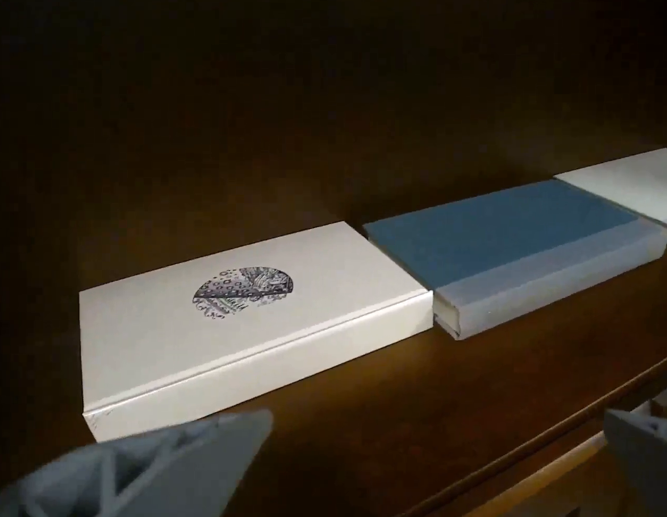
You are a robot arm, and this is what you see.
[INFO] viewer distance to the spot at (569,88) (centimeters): 55
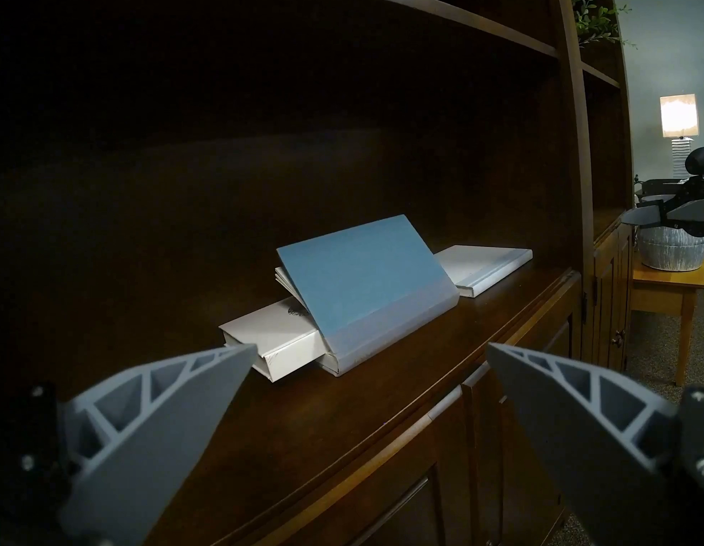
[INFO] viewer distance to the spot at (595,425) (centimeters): 6
